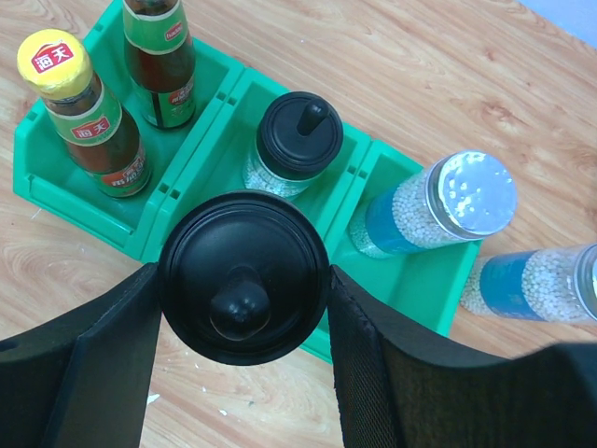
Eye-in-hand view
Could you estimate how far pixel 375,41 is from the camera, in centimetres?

Somewhere near 45.3 centimetres.

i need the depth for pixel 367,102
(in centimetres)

It's roughly 43.7 centimetres from the lens.

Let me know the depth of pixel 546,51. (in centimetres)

50.5 centimetres from the camera.

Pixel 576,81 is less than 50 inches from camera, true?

Yep.

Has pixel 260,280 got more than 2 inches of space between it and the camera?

Yep.

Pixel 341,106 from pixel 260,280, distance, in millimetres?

Just about 342 millimetres.

